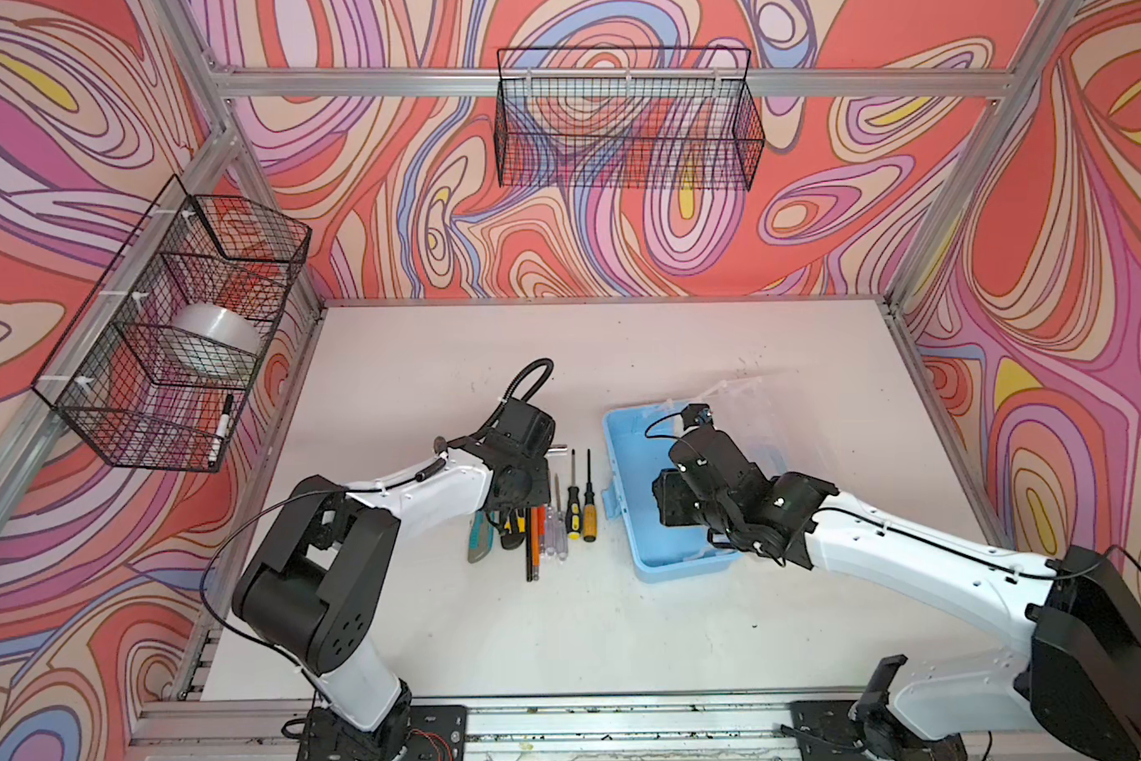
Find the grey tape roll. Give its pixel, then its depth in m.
(207, 341), 0.707 m
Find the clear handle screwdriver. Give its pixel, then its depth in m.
(557, 523), 0.925 m
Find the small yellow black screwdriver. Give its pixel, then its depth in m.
(573, 493), 0.957 m
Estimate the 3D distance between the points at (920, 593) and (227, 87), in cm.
108.1
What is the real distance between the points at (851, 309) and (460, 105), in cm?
86.5
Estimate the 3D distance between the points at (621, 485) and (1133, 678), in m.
0.569
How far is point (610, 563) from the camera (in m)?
0.897
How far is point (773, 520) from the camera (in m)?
0.581
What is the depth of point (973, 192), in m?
1.054
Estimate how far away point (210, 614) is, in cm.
45.6
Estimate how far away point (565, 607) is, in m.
0.860
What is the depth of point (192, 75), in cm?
88.7
